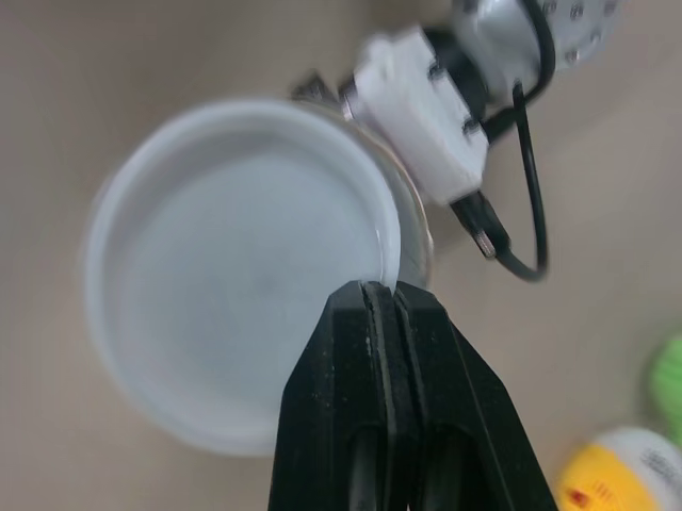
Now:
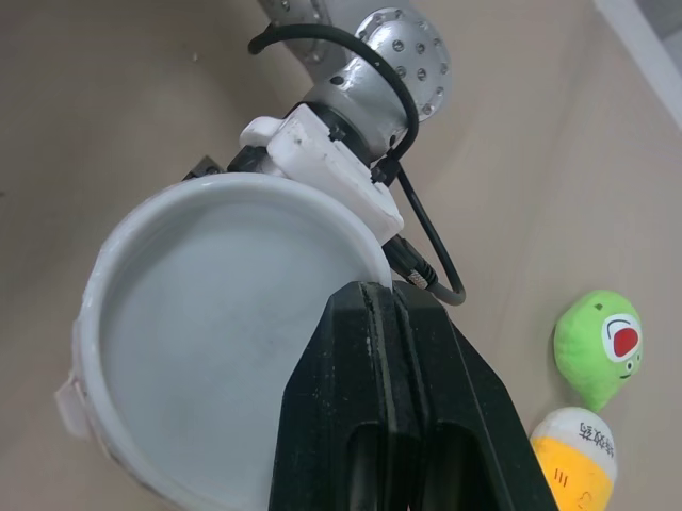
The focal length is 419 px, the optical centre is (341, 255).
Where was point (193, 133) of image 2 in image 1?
[323, 41]
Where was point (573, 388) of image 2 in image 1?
[660, 413]
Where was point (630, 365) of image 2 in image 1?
out of view
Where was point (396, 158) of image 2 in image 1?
[524, 106]
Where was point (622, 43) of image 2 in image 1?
out of view
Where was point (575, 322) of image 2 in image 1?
out of view
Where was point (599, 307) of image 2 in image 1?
out of view
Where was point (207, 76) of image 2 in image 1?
out of view
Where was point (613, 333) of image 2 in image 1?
out of view
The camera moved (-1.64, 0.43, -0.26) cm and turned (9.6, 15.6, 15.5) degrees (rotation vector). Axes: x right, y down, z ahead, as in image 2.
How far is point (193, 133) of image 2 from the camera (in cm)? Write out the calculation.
Match in image 1: (323, 41)
Lens distortion: small
Corrected for the turn = (323, 41) rotated by (-9.6, -15.6, -15.5) degrees = (162, 140)
Shift in x = 162 − 193 = -31 px
Pixels from centre = 162 − 341 = -179 px
Depth = (focal length × move right − pixels from centre × move ahead) ÷ shift = (419 × (-1.64) − (-179) × (-0.26)) ÷ (-31) = (-687.16 − 46.54) ÷ (-31) = -733.7 ÷ (-31) = 23.7 cm
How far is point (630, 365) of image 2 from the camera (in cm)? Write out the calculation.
Match in image 1: out of view, so can't triangulate
Estimated depth ≈ 35.5 cm
